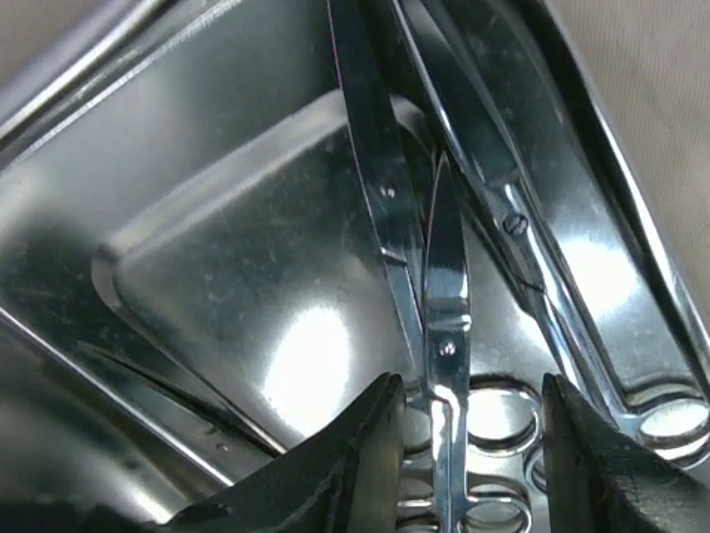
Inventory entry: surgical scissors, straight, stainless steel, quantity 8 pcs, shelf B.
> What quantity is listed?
The listed quantity is 8 pcs.
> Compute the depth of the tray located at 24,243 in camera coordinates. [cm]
16.4
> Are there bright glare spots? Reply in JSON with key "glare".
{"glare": true}
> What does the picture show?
A gripper's dark fingers are over a shiny metal tray holding several scissor-like metal instruments.
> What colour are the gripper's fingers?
Dark grey or black
